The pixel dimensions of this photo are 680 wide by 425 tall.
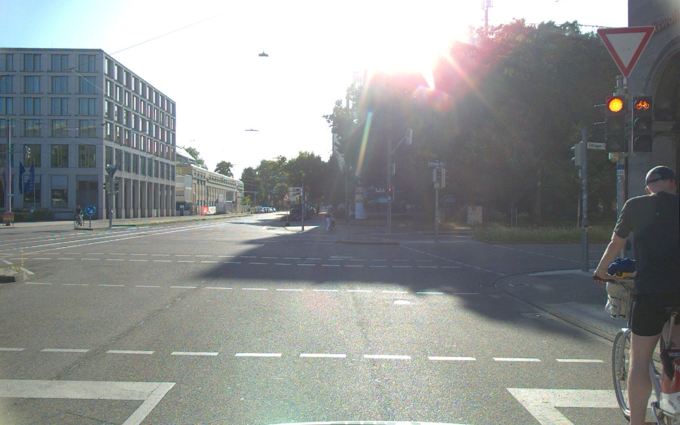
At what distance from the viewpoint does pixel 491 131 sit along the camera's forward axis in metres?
42.1

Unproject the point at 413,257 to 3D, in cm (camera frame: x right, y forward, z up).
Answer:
(226, 1906, -153)

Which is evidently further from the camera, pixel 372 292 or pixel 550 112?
pixel 550 112

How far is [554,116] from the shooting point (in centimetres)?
4252

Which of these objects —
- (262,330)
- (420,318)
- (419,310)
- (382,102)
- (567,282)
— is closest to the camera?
(262,330)

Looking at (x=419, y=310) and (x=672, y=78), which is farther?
(x=672, y=78)

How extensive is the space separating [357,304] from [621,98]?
16.8 ft

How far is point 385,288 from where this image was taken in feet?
38.8

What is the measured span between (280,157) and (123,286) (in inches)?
2685

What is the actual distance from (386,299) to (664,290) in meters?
6.96

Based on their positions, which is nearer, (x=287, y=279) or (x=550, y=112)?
(x=287, y=279)

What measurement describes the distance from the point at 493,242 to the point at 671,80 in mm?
11747

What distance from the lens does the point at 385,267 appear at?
1580 centimetres

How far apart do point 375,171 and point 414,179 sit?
3627mm

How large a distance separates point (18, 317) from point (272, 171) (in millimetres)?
71476

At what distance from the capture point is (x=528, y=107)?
42.7 meters

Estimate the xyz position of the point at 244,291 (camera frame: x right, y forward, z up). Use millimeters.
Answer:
(-1937, 10934, -1501)

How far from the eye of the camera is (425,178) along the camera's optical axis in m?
44.3

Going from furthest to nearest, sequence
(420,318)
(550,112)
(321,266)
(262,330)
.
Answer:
(550,112), (321,266), (420,318), (262,330)

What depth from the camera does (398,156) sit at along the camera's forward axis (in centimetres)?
4631

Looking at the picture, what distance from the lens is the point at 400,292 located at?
11.3 m

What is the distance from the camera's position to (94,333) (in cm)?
708

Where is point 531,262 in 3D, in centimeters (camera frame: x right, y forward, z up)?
(573, 1768, -156)
